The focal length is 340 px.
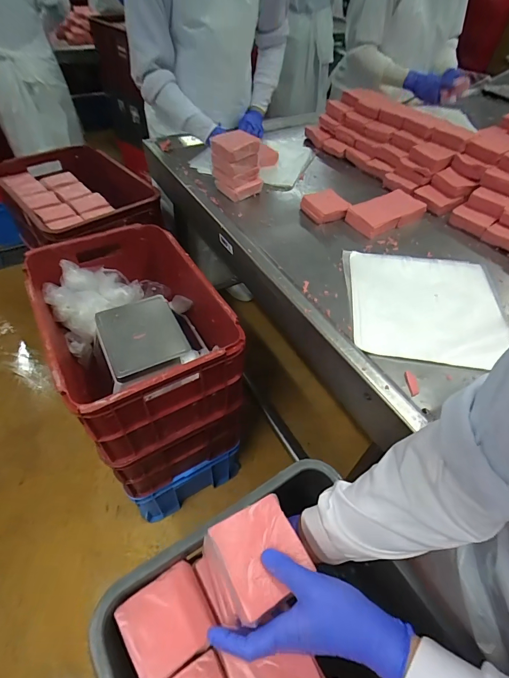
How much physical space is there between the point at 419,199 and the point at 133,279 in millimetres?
802

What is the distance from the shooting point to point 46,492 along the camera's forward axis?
1191mm

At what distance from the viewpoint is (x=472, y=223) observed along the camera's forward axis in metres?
0.820

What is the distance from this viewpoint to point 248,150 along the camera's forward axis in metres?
0.839

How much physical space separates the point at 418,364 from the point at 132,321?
625 mm

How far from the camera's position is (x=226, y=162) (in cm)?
85.1

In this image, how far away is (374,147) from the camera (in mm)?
996

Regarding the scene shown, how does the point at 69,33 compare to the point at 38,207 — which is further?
the point at 69,33

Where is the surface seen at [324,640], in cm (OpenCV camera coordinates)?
(6.3, 27.4, 31.1)

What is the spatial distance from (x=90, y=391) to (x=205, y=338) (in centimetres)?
33.5

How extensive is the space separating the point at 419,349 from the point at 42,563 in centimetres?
126.1

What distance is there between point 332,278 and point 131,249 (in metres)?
0.577

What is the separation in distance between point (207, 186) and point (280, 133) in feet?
1.370

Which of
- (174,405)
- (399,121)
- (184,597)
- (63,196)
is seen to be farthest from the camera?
(63,196)

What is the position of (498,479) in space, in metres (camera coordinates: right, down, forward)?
(0.198, 0.114, 0.278)

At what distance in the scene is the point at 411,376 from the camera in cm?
56.1

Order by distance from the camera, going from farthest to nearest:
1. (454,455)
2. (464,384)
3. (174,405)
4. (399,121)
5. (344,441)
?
(344,441), (399,121), (174,405), (464,384), (454,455)

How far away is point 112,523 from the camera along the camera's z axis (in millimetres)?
1154

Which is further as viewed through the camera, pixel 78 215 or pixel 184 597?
pixel 78 215

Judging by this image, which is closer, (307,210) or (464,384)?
(464,384)

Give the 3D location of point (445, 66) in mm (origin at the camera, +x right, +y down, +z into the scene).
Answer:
(702, -1001, 1273)

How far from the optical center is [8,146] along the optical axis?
6.310 feet

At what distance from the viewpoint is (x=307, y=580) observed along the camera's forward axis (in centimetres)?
33.3
